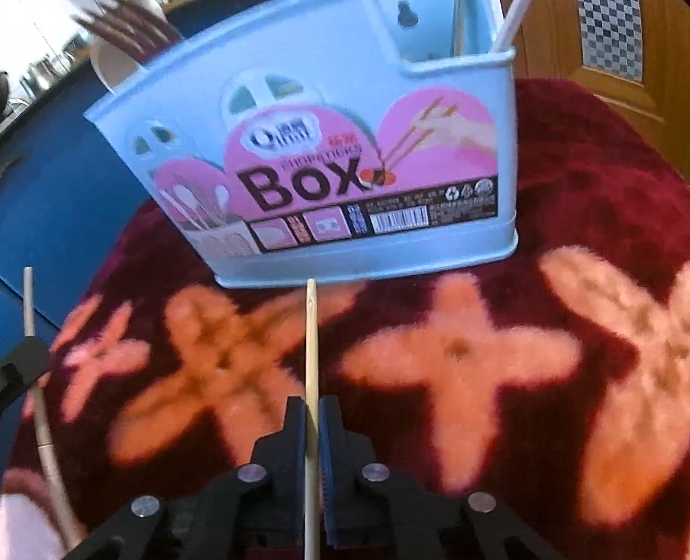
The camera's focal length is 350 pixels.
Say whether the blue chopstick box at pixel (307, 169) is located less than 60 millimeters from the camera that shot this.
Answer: no
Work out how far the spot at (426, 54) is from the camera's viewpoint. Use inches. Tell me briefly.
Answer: The spot at (426, 54) has a depth from the camera of 5.7 inches.
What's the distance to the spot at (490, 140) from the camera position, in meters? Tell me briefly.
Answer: Seen from the camera, the spot at (490, 140) lies at a depth of 0.124 meters.
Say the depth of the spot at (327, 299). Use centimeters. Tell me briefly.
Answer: The depth of the spot at (327, 299) is 18.2 centimeters.
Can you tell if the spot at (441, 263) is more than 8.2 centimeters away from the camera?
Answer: yes
